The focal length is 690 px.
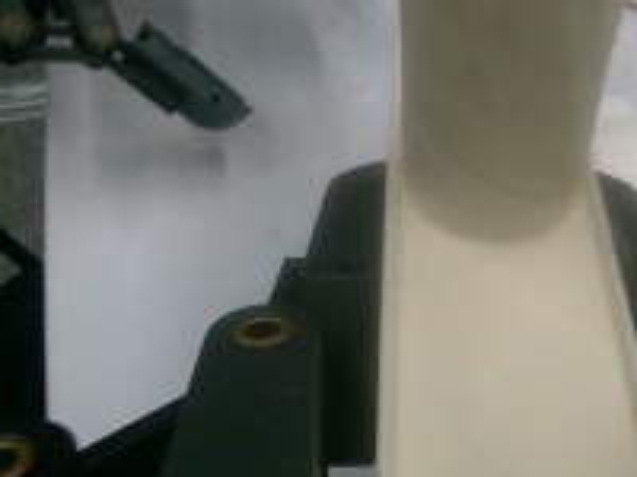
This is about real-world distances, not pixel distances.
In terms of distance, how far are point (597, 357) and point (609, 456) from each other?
11 millimetres

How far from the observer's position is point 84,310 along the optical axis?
8.10 inches

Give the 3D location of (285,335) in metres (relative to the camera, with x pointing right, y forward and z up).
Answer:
(-0.003, 0.074, -0.010)

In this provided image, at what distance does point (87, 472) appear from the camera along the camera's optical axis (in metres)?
0.07

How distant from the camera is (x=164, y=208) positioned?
22.7cm

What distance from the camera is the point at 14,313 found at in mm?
290

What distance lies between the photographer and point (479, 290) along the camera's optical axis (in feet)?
0.26

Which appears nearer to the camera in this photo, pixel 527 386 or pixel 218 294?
pixel 527 386

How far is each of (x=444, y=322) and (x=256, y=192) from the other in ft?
0.51

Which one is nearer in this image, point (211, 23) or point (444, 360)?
point (444, 360)

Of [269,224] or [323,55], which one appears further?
[323,55]

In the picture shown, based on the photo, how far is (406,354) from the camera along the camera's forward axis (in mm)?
76

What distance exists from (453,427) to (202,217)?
0.16 metres

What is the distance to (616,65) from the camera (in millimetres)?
257

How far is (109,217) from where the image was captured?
226 mm

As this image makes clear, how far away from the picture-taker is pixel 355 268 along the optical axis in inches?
3.29

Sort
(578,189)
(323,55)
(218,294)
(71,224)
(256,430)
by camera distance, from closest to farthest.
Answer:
1. (256,430)
2. (578,189)
3. (218,294)
4. (71,224)
5. (323,55)

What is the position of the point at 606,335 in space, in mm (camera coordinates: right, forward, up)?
(32, 74, -11)

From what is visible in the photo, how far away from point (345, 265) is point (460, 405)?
0.073 ft

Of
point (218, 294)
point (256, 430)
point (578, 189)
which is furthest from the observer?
point (218, 294)

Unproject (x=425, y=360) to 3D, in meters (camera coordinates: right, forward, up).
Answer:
(0.012, 0.075, -0.013)

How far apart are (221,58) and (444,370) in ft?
0.72

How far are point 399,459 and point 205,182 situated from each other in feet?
0.57
